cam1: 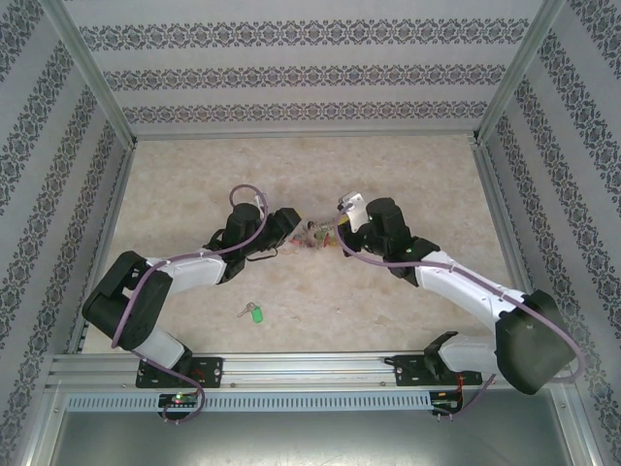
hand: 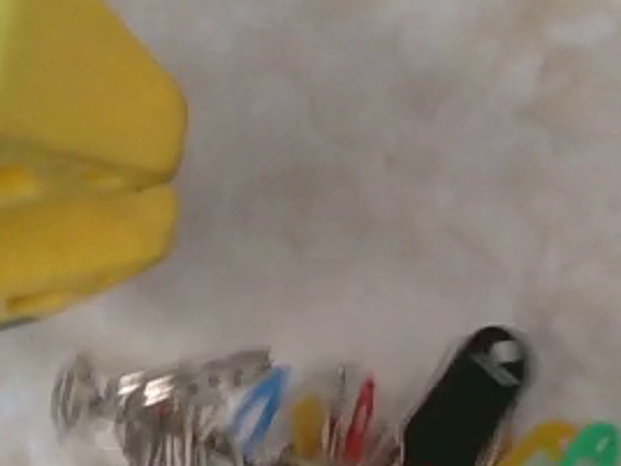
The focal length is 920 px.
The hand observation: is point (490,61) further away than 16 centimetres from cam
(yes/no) yes
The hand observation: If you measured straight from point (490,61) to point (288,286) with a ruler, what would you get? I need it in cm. 11.6 centimetres
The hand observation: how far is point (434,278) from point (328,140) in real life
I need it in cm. 7.2 centimetres
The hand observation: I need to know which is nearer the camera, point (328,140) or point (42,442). point (42,442)
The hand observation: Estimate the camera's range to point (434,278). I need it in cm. 29.0 centimetres
